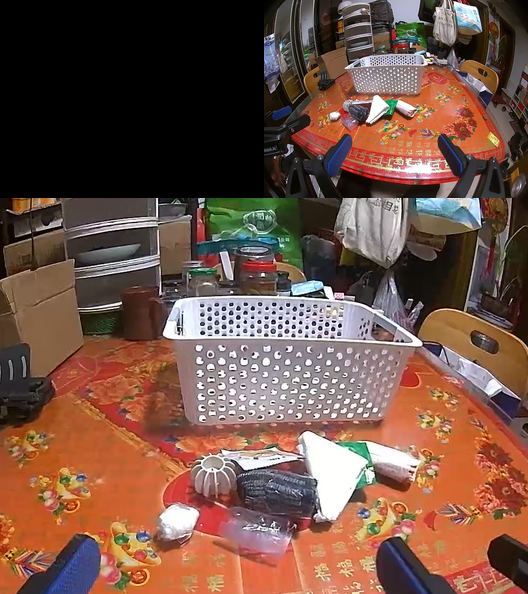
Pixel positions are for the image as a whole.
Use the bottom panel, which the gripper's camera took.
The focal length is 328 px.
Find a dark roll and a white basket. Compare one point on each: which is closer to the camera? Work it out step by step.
Dark roll: at (277, 489), depth ≈ 26.4 cm
White basket: at (284, 368), depth ≈ 33.8 cm
Compare the depths: 26.4 < 33.8
Closer: dark roll
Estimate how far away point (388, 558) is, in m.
0.099
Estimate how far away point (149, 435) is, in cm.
39.1
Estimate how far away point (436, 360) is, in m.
0.645
